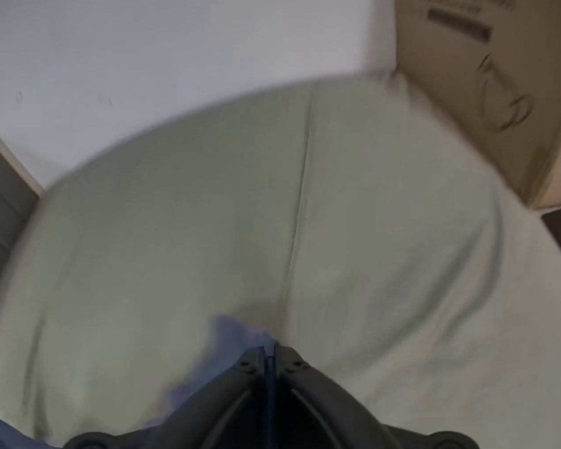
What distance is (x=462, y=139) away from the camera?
1.315 ft

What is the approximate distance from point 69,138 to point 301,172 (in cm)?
91.4

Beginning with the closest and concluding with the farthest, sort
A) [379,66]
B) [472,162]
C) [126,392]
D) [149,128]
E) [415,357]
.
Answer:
[415,357], [126,392], [472,162], [379,66], [149,128]

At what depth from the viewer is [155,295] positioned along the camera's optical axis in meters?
0.322

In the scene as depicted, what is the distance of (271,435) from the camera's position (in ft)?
0.257

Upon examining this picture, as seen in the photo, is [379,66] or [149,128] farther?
[149,128]

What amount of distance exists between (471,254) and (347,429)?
30.8 centimetres

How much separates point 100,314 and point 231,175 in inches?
13.10

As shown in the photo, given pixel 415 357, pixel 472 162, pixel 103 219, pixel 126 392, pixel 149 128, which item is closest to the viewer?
pixel 415 357

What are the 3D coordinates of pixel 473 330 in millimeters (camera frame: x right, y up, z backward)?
(213, -109, -207)

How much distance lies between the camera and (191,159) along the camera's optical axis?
20.55 inches

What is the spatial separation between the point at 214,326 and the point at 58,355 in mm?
325

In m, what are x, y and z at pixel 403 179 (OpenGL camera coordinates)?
(0.189, 0.072, -0.360)

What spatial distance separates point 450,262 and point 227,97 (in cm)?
72.8

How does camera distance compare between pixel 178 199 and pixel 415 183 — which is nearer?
pixel 415 183

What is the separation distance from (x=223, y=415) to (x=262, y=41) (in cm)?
78.3

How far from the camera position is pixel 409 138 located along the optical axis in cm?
42.2

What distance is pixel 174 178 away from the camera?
19.35 inches

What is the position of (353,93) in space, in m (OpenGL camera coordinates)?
(0.186, 0.334, -0.576)

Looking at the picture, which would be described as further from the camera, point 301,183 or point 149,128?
point 149,128

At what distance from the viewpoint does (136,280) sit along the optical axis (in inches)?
13.66

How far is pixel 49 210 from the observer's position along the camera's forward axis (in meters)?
0.632

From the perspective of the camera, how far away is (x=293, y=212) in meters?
0.360
